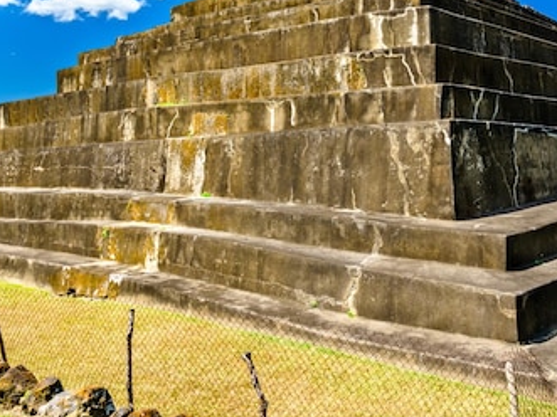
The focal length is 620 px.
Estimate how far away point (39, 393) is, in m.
4.57
